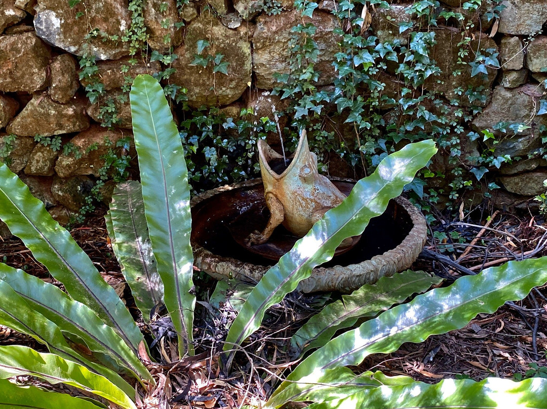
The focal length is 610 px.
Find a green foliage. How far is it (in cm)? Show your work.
Position in the image: (164, 200)
Edges: (147, 75), (189, 353)
Apparent size = √((189 - 147)² + (353 - 75)²) = 281 px
True size ≈ 72.6 cm
Distance from the camera = focal length · true size / apparent size = 610 · 72.6 / 281 = 157.6 cm
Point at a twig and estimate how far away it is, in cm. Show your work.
Position in the image: (502, 260)
Edges: (469, 269), (538, 250)
Apparent size = √((538 - 469)² + (269 - 250)²) = 72 px
True size ≈ 24.2 cm
Distance from the camera = focal length · true size / apparent size = 610 · 24.2 / 72 = 205.0 cm
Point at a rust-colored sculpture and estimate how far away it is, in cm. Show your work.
Position in the image: (294, 191)
Edges: (289, 231), (303, 130)
Apparent size = √((303 - 289)² + (231 - 130)²) = 102 px
True size ≈ 29.9 cm
Distance from the camera = focal length · true size / apparent size = 610 · 29.9 / 102 = 178.8 cm
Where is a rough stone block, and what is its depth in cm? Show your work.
Position in the image: (205, 76)
Edges: (210, 104), (217, 18)
Apparent size = √((217 - 210)² + (104 - 18)²) = 86 px
True size ≈ 30.6 cm
Distance from the camera = focal length · true size / apparent size = 610 · 30.6 / 86 = 217.0 cm
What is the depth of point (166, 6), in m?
2.027
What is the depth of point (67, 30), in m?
1.982
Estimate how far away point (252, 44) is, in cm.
213.8
